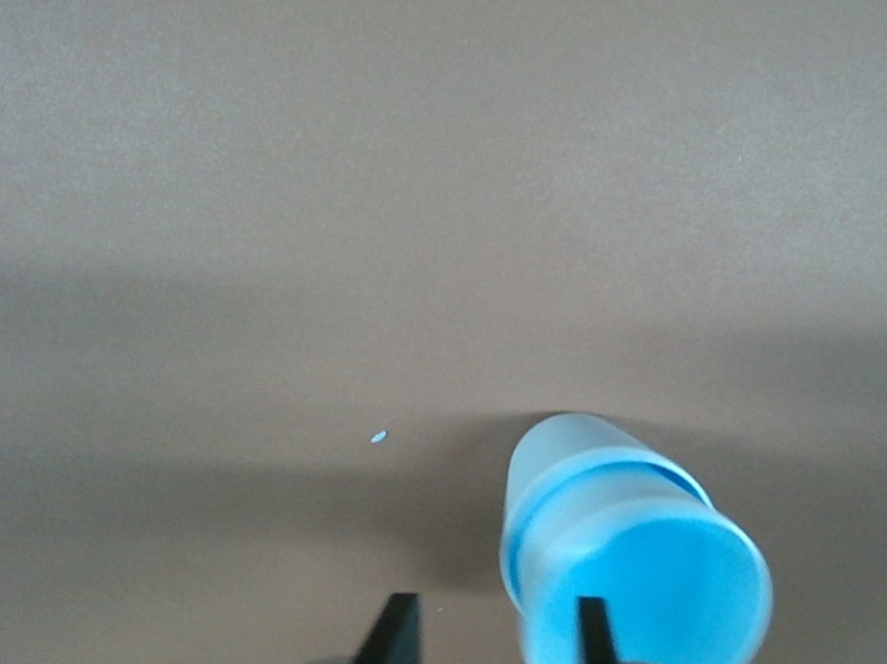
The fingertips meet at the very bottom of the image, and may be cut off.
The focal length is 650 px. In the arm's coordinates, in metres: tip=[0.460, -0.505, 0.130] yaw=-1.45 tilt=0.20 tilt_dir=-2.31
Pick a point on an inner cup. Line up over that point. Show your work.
Inner cup: pixel (653, 579)
Spot straight below the gripper: (475, 477)
Gap right in the image: about 0.054 m
Gap up in the image: about -0.007 m
Image right, in the arm's axes = (cos(yaw), sin(yaw)) = (cos(-1.45), sin(-1.45)) = (0.121, -0.993)
Image up, in the arm's axes = (-sin(yaw), cos(yaw)) = (0.993, 0.121)
Move = gap right * image right + gap up * image up = 0.054 * (0.121, -0.993) + (-0.007) * (0.993, 0.121) = (0.000, -0.054) m
Goal = tip + move = (0.460, -0.505) + (0.000, -0.054) = (0.460, -0.559) m
Distance to move = sqrt(0.000^2 + (-0.054)^2) = 0.054 m
Lined up before the move (within 0.02 m)? 0.054 >= 0.02, so no
